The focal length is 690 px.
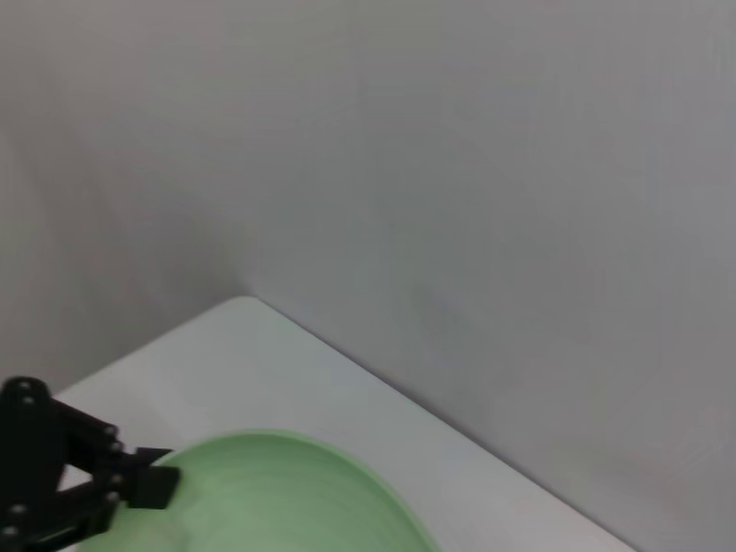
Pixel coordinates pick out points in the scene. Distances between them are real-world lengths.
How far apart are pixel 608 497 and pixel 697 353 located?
0.159m

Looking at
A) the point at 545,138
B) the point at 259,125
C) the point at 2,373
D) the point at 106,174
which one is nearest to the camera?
the point at 545,138

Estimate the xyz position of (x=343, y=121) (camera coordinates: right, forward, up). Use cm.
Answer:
(-2.4, 50.6, 11.4)

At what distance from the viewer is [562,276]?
0.417 metres

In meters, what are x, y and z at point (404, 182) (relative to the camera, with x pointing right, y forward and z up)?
(0.020, 0.487, 0.067)

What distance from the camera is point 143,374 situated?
71.0 centimetres

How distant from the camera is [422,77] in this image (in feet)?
1.386

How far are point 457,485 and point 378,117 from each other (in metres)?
0.285

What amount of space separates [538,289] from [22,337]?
1.278 metres

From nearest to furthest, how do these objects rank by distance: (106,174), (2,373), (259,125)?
(259,125) < (106,174) < (2,373)

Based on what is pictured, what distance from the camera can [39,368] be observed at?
4.791 ft

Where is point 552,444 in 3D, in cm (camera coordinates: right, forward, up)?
(12.7, 50.5, -12.0)

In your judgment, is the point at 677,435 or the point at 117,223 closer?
the point at 677,435

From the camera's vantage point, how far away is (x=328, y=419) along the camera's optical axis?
2.036ft

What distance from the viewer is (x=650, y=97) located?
1.051ft

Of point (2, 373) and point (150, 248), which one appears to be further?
point (2, 373)

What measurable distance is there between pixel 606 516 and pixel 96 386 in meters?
0.492

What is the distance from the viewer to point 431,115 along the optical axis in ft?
1.420

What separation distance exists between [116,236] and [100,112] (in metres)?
0.278

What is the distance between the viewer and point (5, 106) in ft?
3.869

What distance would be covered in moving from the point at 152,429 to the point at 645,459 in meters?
0.423

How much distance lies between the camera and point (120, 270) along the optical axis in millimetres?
1179

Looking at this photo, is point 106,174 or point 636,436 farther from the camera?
point 106,174
